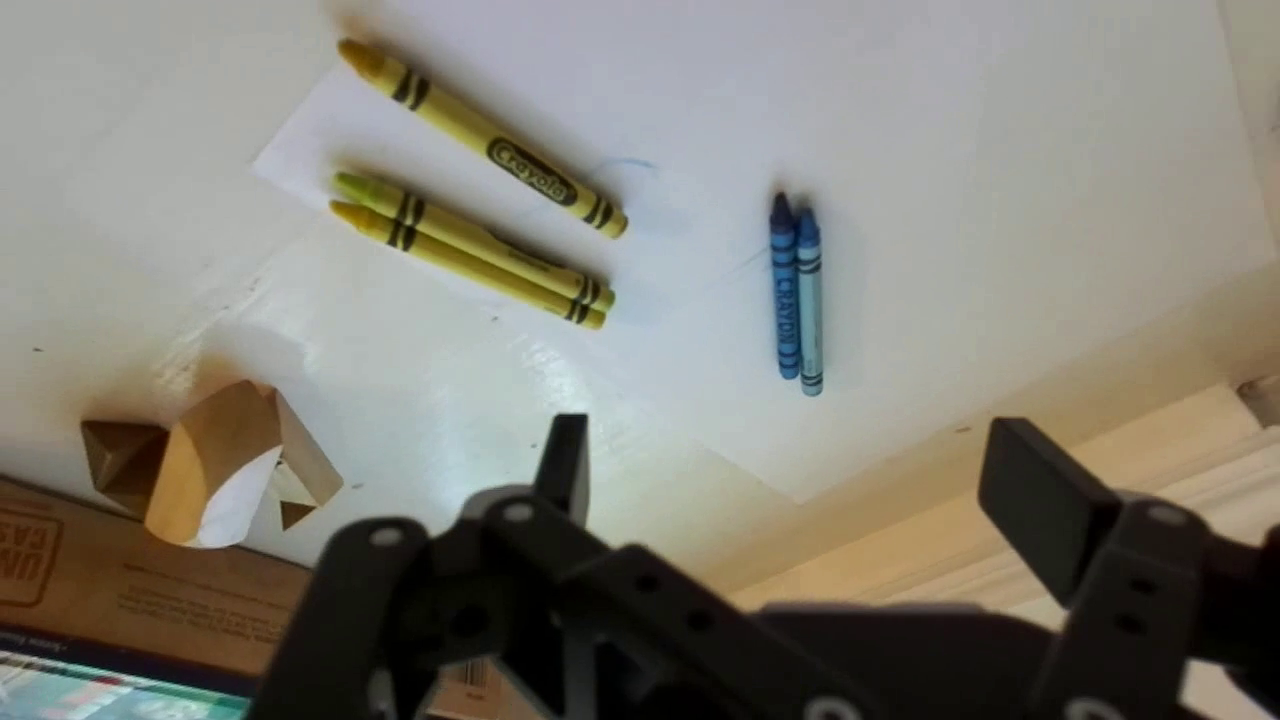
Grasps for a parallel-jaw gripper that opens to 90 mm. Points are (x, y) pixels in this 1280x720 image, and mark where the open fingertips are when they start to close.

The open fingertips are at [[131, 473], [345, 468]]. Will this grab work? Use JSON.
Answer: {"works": true}

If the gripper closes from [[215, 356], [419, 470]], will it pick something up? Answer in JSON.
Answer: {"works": false, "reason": "slips"}

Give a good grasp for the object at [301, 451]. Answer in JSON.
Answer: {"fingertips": [[135, 469], [331, 458]]}

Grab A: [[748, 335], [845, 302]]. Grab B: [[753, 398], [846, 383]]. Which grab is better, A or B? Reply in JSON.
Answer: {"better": "A", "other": "off_balance"}

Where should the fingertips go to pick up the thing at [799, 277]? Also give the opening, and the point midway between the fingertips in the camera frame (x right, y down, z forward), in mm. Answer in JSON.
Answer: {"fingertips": [[742, 322], [848, 298]], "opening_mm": 38, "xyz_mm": [54, -19, 262]}

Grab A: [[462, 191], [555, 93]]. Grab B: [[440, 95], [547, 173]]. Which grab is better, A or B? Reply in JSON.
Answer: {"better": "A", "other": "too_narrow"}

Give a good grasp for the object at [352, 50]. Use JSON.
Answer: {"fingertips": [[468, 178], [533, 99]]}

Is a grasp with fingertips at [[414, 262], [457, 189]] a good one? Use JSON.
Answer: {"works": true}

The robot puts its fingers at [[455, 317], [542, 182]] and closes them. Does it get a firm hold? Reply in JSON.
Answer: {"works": false, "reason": "blocked"}

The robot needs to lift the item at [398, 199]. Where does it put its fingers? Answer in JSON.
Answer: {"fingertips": [[456, 290], [516, 205]]}

